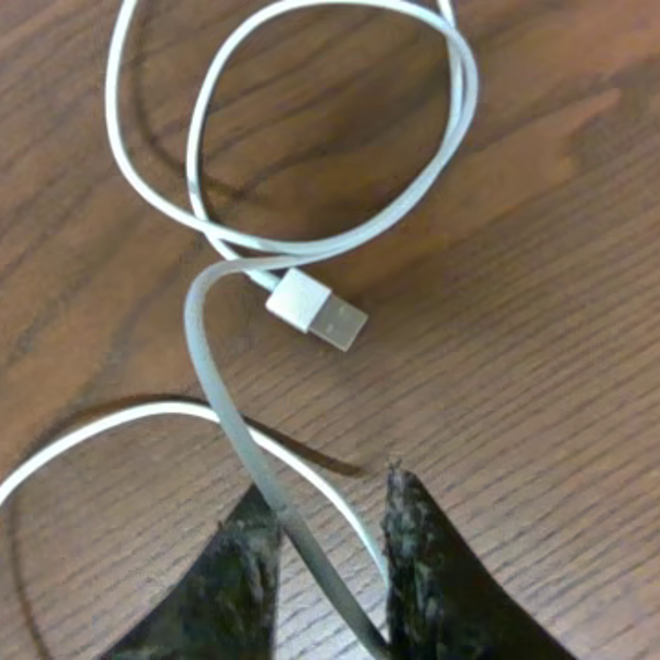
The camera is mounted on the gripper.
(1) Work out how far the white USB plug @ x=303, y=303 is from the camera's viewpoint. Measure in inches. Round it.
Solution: Approximately 7in.
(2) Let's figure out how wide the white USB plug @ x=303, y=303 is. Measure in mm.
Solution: 14mm, roughly.
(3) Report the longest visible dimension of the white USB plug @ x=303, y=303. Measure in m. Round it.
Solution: Approximately 0.03m.
